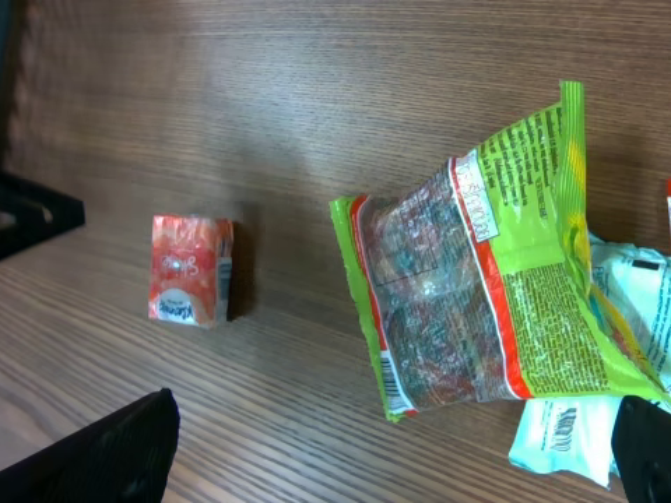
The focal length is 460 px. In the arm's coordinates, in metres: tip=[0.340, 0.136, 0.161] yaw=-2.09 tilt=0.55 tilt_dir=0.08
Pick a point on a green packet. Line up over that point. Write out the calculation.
Green packet: at (491, 326)
Where the gripper would land: (486, 328)
Gap right in the image ≈ 0.002 m
Gap up in the image ≈ 0.001 m
Image right, in the arm's axes = (cos(yaw), sin(yaw)) = (cos(-2.09), sin(-2.09)) = (-0.496, -0.868)
Image up, in the arm's axes = (-sin(yaw), cos(yaw)) = (0.868, -0.496)
Move = gap right × image right + gap up × image up = 0.002 × (-0.496, -0.868) + 0.001 × (0.868, -0.496) = (0.000, -0.002) m
New position = tip + move = (0.340, 0.136) + (0.000, -0.002) = (0.340, 0.134) m
Length of the move = √(0.000² + (-0.002)²) = 0.002 m
Lined up before the move (within 0.02 m)? 0.002 < 0.02, so yes
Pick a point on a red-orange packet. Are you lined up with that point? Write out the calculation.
Red-orange packet: at (190, 238)
Where the gripper would land: (486, 328)
Gap right in the image ≈ -0.196 m
Gap up in the image ≈ 0.047 m
Image right, in the arm's axes = (cos(yaw), sin(yaw)) = (cos(-2.09), sin(-2.09)) = (-0.496, -0.868)
Image up, in the arm's axes = (-sin(yaw), cos(yaw)) = (0.868, -0.496)
Move = gap right × image right + gap up × image up = -0.196 × (-0.496, -0.868) + 0.047 × (0.868, -0.496) = (0.138, 0.147) m
New position = tip + move = (0.340, 0.136) + (0.138, 0.147) = (0.478, 0.283) m
Length of the move = √(0.138² + 0.147²) = 0.202 m
Lined up (within 0.02 m)? 0.202 ≥ 0.02, so no
